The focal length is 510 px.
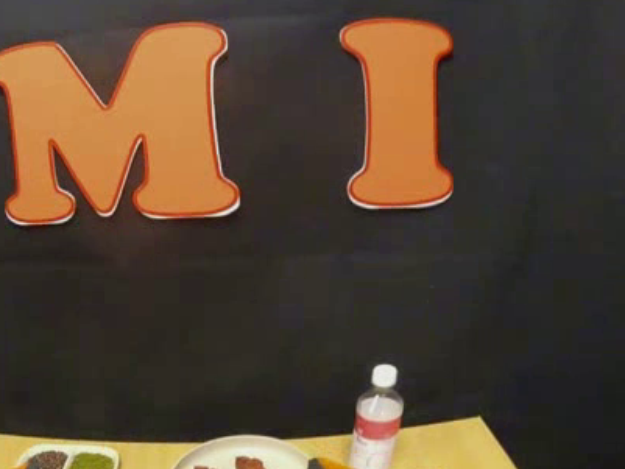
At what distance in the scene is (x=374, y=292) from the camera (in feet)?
2.39

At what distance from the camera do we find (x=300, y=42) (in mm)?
634

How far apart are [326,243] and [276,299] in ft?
0.38

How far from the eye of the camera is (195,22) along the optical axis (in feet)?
2.01

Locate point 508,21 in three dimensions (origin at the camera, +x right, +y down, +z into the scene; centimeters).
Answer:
(31.0, -35.0, 64.9)

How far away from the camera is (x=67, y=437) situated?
763 mm

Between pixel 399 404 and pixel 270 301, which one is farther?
pixel 270 301

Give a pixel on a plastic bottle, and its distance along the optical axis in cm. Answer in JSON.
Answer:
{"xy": [377, 419], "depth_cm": 58.0}

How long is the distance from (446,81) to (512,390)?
0.56 metres

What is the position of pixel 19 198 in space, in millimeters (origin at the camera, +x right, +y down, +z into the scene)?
(-420, -66, 653)

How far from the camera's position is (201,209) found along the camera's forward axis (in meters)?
0.68

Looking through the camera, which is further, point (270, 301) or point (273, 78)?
point (270, 301)

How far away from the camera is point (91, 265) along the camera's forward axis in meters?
0.69

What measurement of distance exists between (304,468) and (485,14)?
0.76m

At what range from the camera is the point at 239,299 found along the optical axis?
718 millimetres

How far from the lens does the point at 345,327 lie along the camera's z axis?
2.428ft

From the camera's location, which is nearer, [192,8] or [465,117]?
[192,8]

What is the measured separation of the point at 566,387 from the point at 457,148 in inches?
20.30
